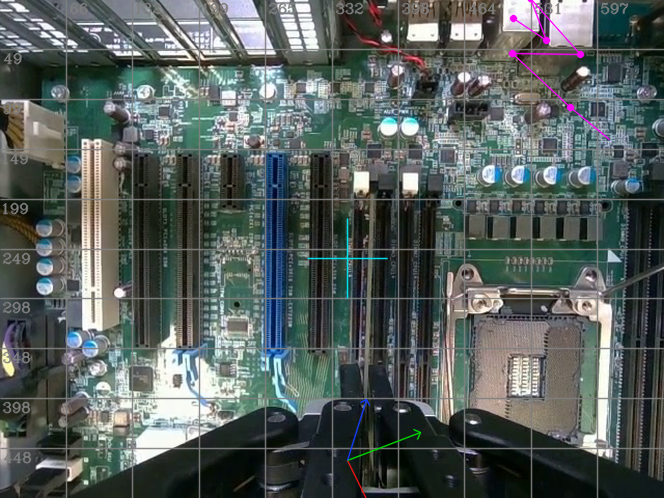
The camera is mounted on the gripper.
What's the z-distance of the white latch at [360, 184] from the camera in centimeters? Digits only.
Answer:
17.1
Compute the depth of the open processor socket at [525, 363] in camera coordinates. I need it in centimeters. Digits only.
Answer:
18.6
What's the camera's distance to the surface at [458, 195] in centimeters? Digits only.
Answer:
18.7
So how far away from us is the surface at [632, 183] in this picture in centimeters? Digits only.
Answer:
17.7
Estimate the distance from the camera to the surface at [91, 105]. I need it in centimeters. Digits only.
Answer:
19.3
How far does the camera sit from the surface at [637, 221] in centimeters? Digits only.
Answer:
18.2
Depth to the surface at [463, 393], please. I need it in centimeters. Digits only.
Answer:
18.9
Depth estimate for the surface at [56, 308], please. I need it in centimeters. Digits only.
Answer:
19.7
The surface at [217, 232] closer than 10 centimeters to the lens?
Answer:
Nope
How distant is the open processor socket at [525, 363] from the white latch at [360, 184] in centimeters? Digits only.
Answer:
11.2
